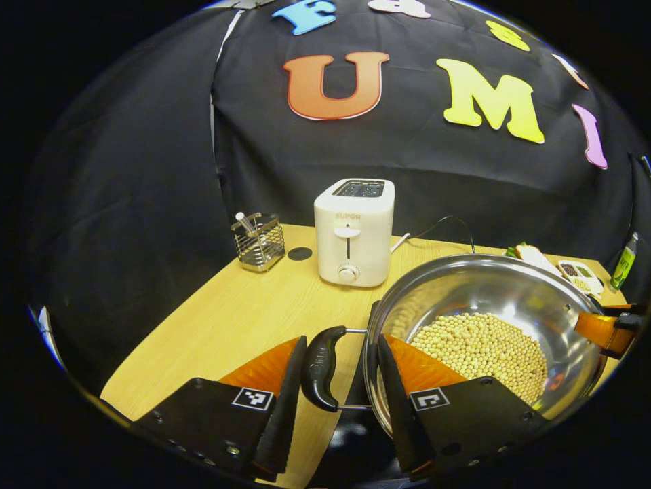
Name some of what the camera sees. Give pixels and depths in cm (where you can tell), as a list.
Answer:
- white toaster (353,231): 31.6 cm
- black side handle (321,367): 11.1 cm
- wooden table (221,326): 28.1 cm
- steel pot (492,299): 20.5 cm
- wire utensil holder (258,241)

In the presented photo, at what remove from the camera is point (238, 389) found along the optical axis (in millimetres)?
67

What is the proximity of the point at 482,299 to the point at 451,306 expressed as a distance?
46 millimetres

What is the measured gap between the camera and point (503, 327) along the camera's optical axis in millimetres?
177

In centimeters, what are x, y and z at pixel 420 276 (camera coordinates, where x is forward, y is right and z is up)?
(19.6, 9.3, -3.5)

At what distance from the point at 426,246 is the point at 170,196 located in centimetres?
75.6

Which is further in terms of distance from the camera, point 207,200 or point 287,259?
point 207,200

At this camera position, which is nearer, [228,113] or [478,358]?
[478,358]

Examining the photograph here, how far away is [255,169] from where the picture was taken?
0.700 meters

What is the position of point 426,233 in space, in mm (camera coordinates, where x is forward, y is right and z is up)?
(634, 318, 41)

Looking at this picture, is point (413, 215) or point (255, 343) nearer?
point (255, 343)

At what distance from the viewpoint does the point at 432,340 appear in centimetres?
18.5

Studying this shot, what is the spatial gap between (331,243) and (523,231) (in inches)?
26.63

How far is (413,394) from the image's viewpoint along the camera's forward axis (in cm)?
6.3

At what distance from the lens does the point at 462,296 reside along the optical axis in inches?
8.45

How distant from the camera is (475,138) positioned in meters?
0.452

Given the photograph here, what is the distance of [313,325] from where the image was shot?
0.935 feet

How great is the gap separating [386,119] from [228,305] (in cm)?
65.3
